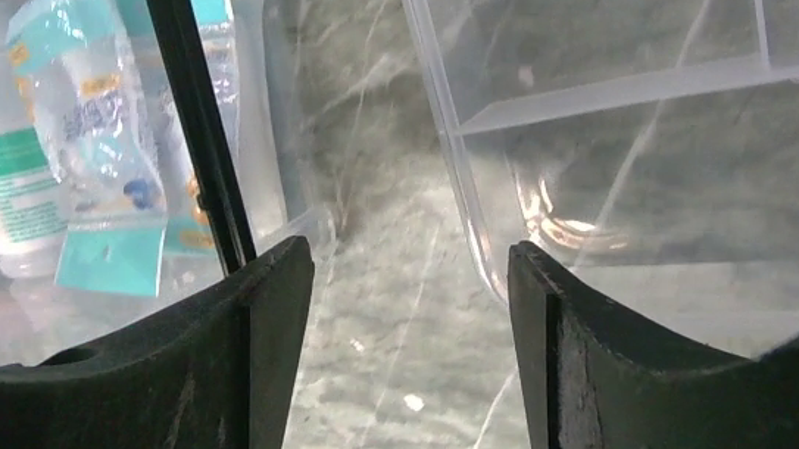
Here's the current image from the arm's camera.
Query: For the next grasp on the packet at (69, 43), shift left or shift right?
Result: To bring the tool in line with the packet at (69, 43), nudge it left.
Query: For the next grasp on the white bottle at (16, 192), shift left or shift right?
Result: To bring the tool in line with the white bottle at (16, 192), nudge it left.
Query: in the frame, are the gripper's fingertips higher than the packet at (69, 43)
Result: No.
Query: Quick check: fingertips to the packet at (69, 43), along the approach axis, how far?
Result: Only counting the approach direction, the packet at (69, 43) is forward of the fingertip plane by 5.7 centimetres.
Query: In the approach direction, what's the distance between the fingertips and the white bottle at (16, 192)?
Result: For the fingertips to be even with the white bottle at (16, 192), the arm must advance 4.6 centimetres.
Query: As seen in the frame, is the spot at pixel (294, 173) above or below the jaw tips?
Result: The spot at pixel (294, 173) appears above the jaw tips in the frame.
